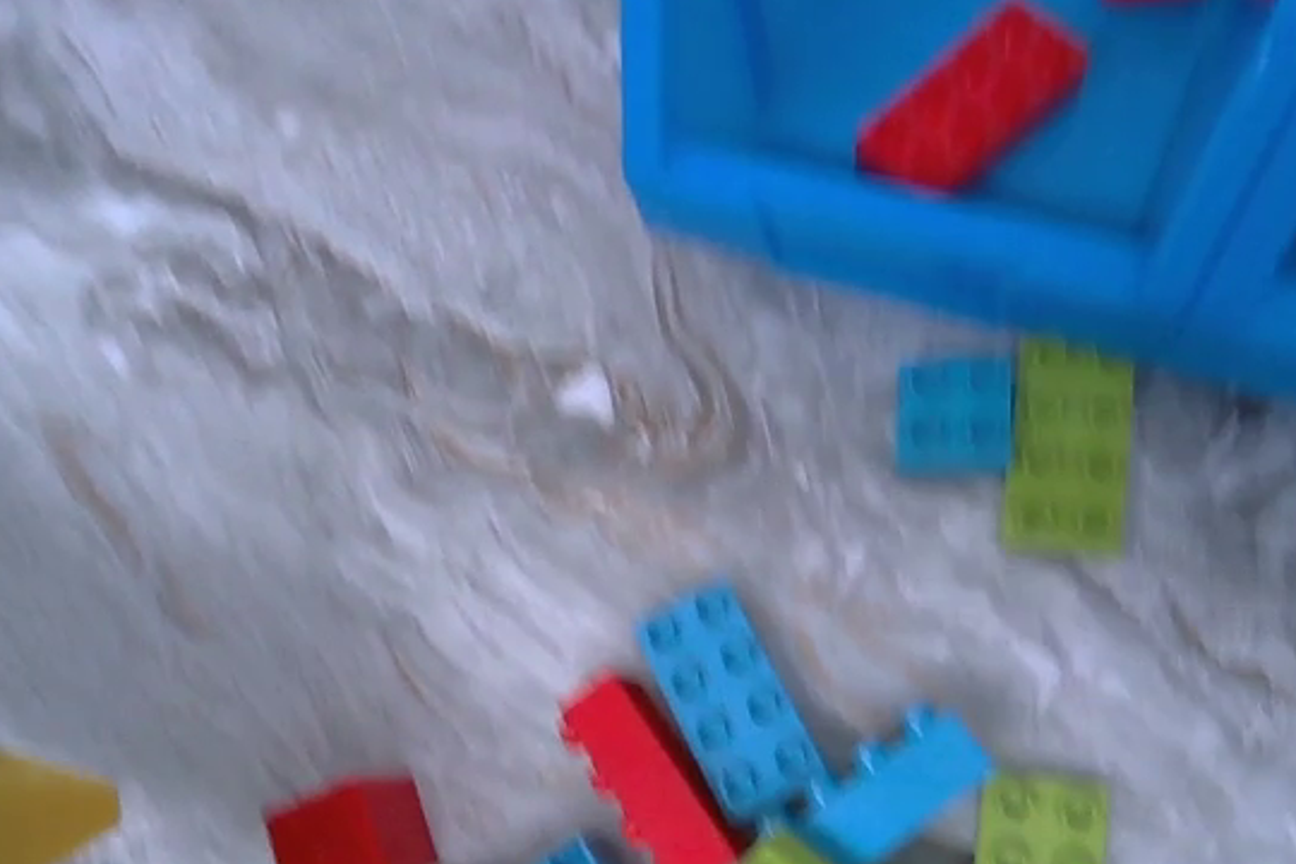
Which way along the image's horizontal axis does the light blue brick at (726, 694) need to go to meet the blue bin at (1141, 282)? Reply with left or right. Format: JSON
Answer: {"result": "right"}
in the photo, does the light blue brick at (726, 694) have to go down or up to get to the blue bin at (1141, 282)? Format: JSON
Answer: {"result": "up"}
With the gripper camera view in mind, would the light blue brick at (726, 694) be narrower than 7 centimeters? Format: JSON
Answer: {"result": true}
